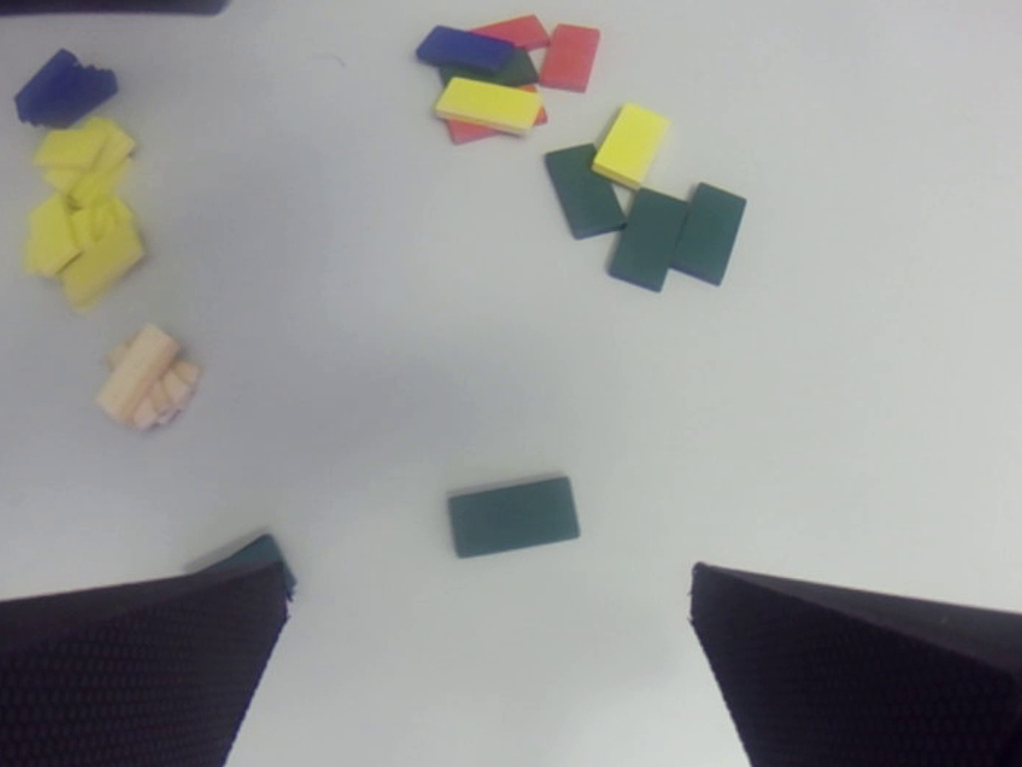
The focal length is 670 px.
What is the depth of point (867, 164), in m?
0.259
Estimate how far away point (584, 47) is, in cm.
28.0
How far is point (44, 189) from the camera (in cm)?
29.9
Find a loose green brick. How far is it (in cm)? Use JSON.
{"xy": [514, 517], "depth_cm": 22.5}
